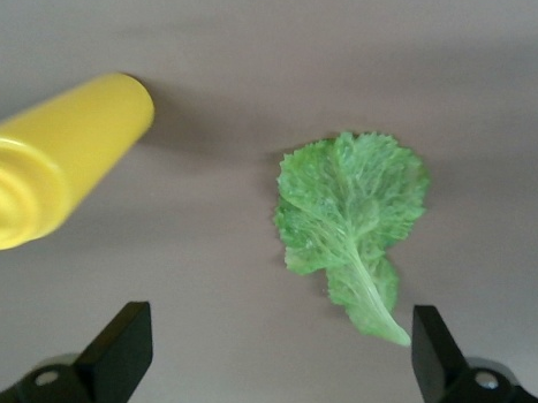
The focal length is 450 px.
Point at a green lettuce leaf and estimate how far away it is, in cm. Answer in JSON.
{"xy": [351, 190], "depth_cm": 31.7}
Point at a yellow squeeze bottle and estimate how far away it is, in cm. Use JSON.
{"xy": [16, 179], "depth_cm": 16.3}
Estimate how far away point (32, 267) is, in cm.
34.3
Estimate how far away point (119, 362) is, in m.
0.125
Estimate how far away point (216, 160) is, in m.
0.322
